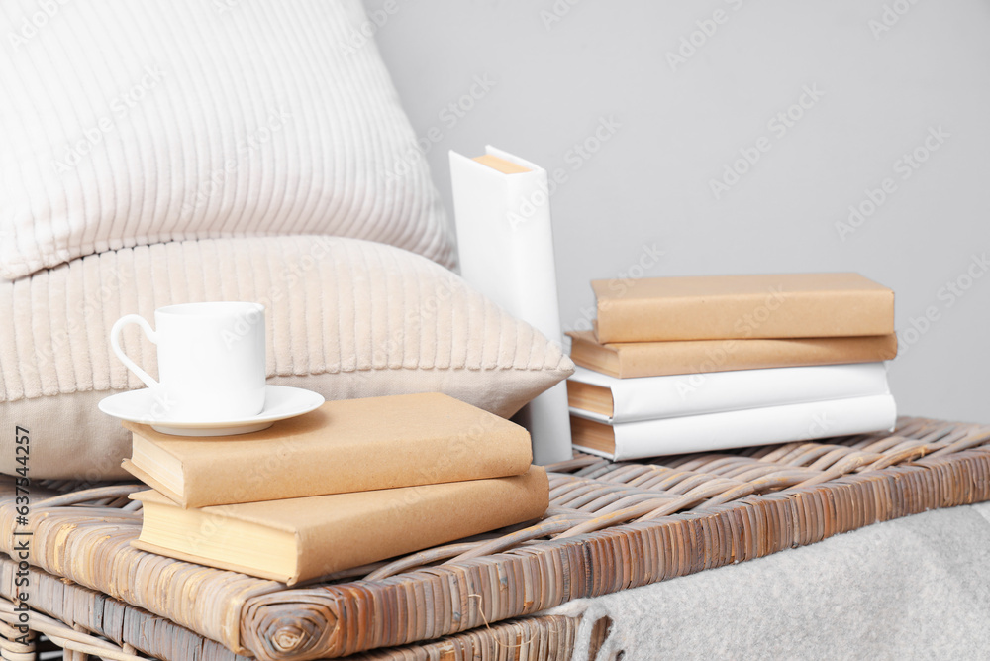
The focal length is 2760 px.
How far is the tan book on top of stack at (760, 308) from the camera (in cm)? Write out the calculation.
Opposite edges: (596, 311), (893, 304)
True span ≈ 20.2 cm
Span in pixels = √((893 − 596)² + (311 − 304)²) = 297 px
Depth = focal length × true span / span in pixels = 2760 × 20.2 / 297 = 187.7 cm
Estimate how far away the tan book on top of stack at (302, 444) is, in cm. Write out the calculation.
Opposite edges: (123, 467), (523, 428)
True span ≈ 24.1 cm
Span in pixels = √((523 − 123)² + (467 − 428)²) = 402 px
Depth = focal length × true span / span in pixels = 2760 × 24.1 / 402 = 165.5 cm
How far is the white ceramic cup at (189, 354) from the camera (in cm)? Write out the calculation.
Opposite edges: (112, 349), (265, 349)
True span ≈ 9.2 cm
Span in pixels = 265 − 112 = 153 px
Depth = focal length × true span / span in pixels = 2760 × 9.2 / 153 = 166.0 cm
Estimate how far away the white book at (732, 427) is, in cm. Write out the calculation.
Opposite edges: (572, 439), (896, 417)
True span ≈ 22.2 cm
Span in pixels = √((896 − 572)² + (439 − 417)²) = 325 px
Depth = focal length × true span / span in pixels = 2760 × 22.2 / 325 = 188.5 cm
